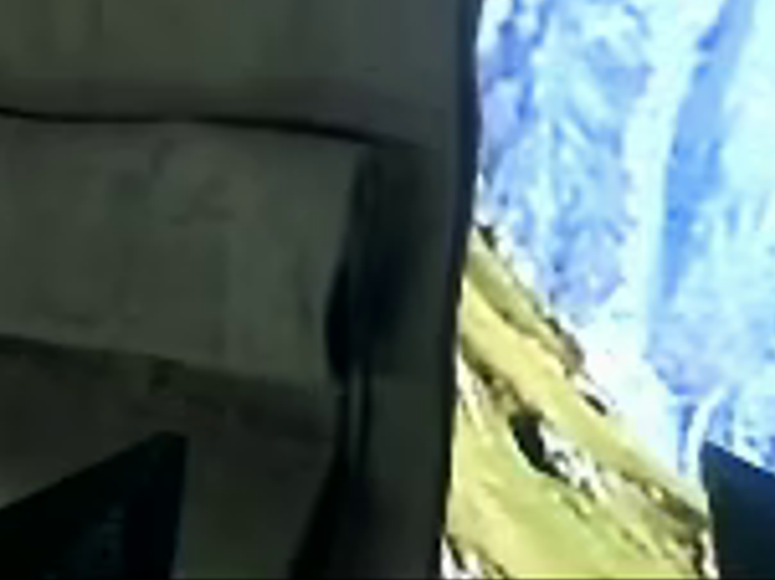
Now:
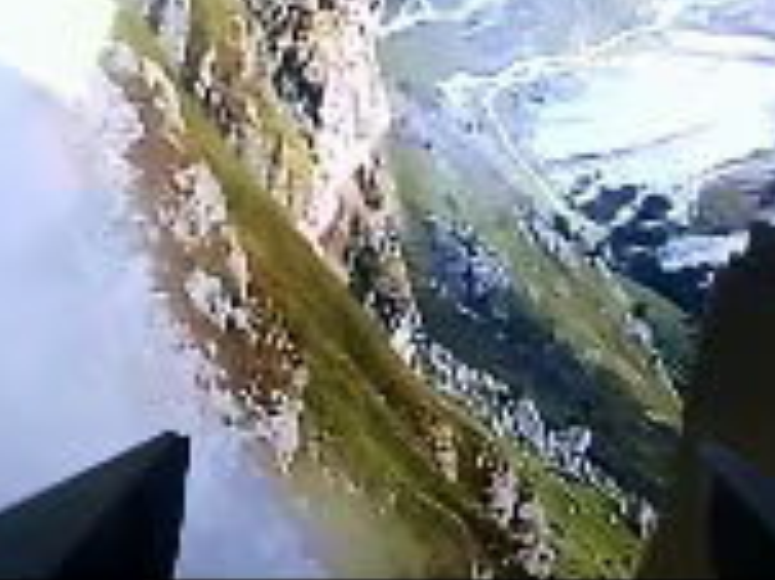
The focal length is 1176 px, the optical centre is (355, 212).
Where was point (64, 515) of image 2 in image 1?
on the gripper
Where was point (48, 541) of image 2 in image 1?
on the gripper
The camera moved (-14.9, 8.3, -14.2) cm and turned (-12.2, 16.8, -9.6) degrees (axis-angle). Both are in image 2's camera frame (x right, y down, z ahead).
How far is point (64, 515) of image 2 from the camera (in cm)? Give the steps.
Match in image 1: it moves with the camera, so can't triangulate
Depth ≈ 12.8 cm
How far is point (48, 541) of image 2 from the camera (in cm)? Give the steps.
Match in image 1: it moves with the camera, so can't triangulate
Depth ≈ 12.0 cm
